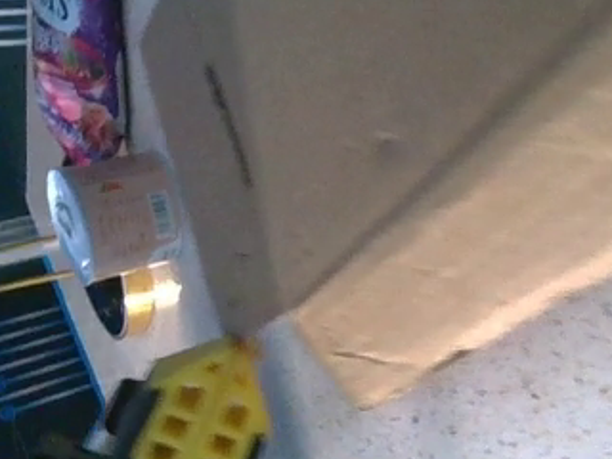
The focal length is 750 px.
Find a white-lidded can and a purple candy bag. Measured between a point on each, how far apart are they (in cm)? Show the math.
White-lidded can: at (115, 218), depth ≈ 44.6 cm
Purple candy bag: at (77, 8), depth ≈ 45.6 cm
Difference in the image plane ≈ 13.3 cm
Depth difference = 45.6 - 44.6 = 1.0 cm
Straight-line distance = √(difference in the image plane² + depth difference²) = √(13.3² + 1.0²) = 13.3 cm
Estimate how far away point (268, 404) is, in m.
0.44
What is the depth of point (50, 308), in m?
0.93
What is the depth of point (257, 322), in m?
0.29
